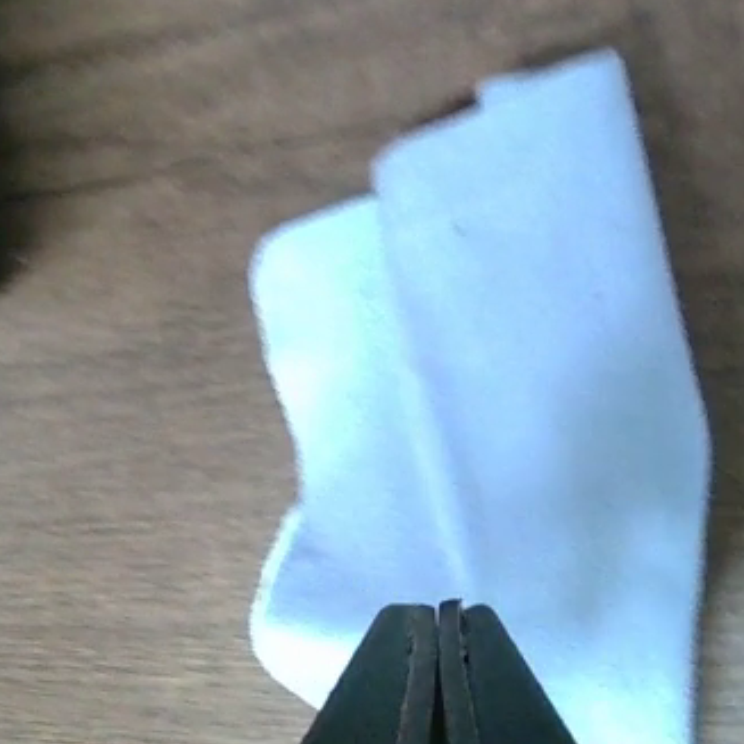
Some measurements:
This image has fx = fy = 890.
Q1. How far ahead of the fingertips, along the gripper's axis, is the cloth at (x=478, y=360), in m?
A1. 0.039 m.

